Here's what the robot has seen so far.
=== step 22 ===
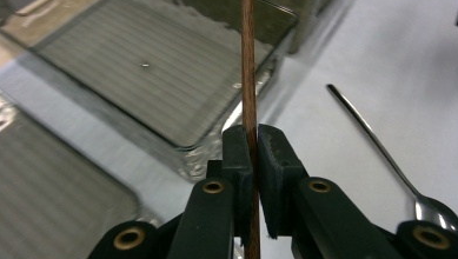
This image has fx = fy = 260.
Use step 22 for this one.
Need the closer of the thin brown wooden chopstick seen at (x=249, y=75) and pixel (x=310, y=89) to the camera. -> The thin brown wooden chopstick seen at (x=249, y=75) is closer to the camera.
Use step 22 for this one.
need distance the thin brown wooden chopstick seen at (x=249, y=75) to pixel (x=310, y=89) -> It comes to 19.5 cm.
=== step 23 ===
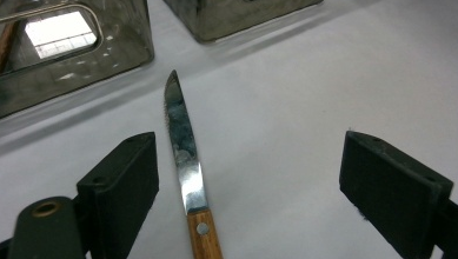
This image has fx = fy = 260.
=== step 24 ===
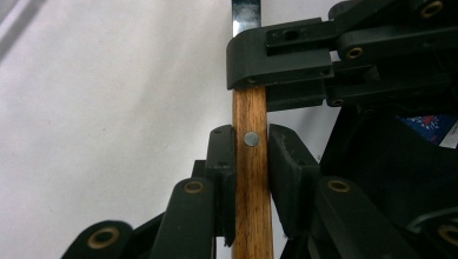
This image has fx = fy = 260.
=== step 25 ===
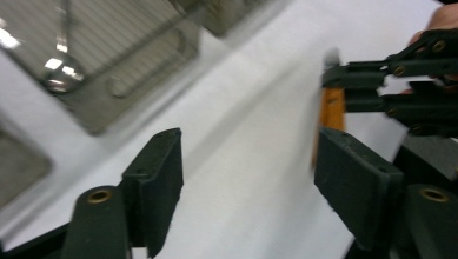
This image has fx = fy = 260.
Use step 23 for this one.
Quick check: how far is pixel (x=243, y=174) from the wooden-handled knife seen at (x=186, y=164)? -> Roughly 3.6 cm.
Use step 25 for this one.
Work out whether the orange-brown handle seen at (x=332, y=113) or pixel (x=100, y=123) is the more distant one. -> It would be pixel (x=100, y=123).
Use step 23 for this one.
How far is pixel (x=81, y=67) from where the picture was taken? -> I'd estimate 16.0 cm.
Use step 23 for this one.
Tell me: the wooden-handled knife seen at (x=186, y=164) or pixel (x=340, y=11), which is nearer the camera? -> The wooden-handled knife seen at (x=186, y=164).
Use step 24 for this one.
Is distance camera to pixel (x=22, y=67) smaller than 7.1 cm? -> No.
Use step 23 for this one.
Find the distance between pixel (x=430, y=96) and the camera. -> Estimated at 21.5 cm.
